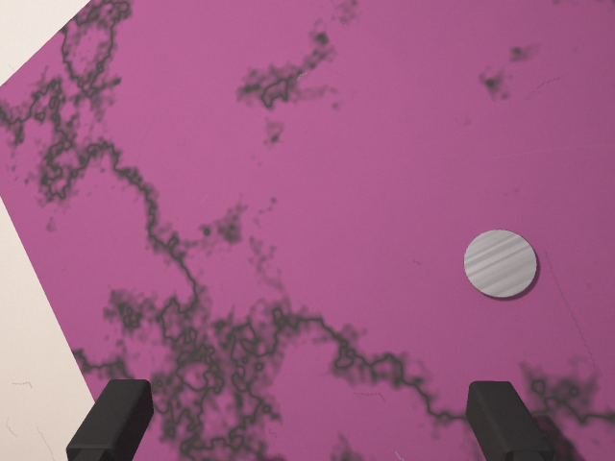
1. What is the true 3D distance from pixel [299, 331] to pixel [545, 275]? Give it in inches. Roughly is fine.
Roughly 3 inches
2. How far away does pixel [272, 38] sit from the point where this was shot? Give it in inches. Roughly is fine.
Roughly 7 inches
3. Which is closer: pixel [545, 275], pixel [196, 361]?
Pixel [545, 275]
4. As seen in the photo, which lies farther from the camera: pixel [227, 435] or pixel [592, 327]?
Pixel [227, 435]
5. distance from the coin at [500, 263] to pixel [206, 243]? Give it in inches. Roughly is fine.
Roughly 4 inches
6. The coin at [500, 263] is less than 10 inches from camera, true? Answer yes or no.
Yes
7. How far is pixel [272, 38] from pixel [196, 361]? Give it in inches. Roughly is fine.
Roughly 5 inches
